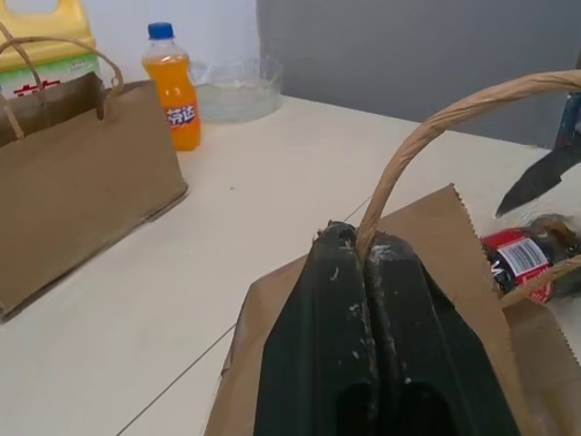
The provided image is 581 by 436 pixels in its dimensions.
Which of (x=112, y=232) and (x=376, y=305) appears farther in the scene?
(x=112, y=232)

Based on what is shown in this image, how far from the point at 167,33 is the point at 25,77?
178 millimetres

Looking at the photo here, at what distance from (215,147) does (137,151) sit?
0.630ft

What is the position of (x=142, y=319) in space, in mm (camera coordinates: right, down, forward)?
(-113, 78, 359)

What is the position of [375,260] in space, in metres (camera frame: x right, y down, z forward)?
(0.015, 0.007, 0.078)

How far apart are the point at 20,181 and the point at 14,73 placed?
0.454 feet

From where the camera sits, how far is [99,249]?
42.8 cm

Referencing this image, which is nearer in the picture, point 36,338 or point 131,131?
point 36,338

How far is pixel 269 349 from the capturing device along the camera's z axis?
0.218 ft

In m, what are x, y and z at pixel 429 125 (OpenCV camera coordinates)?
(0.026, -0.017, 0.084)

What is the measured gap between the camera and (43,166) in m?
0.361

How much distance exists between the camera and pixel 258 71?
31.86 inches

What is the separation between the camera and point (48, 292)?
391mm

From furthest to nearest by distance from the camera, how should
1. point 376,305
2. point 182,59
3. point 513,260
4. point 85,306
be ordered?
point 182,59 > point 85,306 > point 513,260 > point 376,305

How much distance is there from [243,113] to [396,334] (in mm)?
669

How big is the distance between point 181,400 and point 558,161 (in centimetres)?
30.1

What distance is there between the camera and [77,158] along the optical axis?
0.386m

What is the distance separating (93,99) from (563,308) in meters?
0.460

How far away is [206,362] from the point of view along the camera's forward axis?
0.318 m

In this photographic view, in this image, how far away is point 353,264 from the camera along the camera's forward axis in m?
0.077

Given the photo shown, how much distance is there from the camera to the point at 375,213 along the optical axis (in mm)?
90

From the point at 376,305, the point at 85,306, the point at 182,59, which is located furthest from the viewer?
the point at 182,59

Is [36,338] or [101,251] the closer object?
[36,338]
